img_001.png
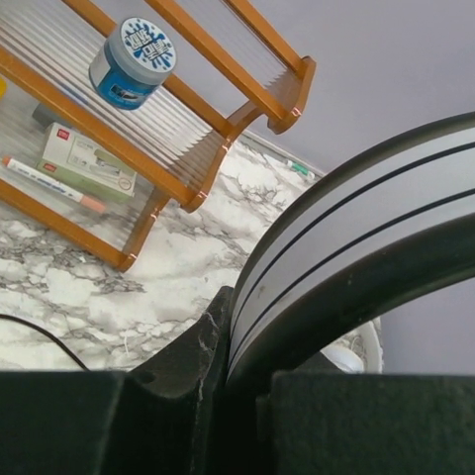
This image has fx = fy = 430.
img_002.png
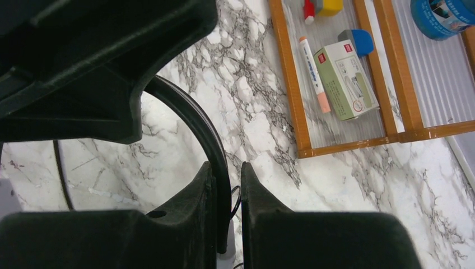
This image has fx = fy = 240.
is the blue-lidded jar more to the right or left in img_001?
left
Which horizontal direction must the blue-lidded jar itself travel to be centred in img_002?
left
